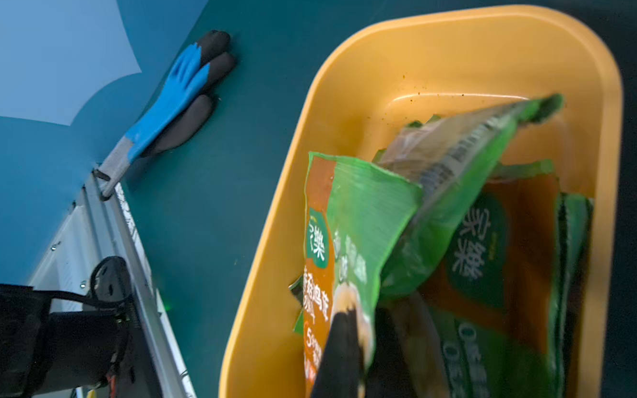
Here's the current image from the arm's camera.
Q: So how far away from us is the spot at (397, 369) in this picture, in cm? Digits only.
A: 7.2
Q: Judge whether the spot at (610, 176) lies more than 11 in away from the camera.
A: No.
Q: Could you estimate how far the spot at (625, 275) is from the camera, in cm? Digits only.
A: 14.8
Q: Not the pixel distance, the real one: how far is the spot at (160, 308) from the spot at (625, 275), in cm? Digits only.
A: 38.3
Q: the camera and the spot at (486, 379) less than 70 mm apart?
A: No.
